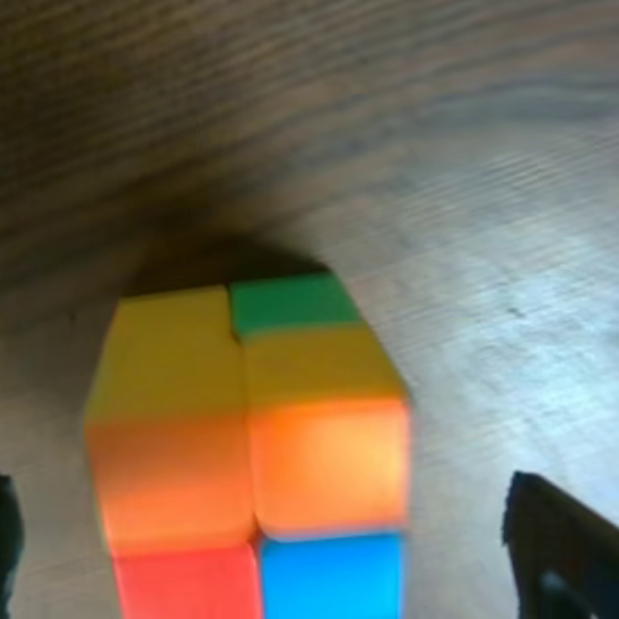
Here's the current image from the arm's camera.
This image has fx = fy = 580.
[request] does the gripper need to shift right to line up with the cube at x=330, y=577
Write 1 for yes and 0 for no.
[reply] 1
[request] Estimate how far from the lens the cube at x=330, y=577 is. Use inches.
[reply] 3.7 inches
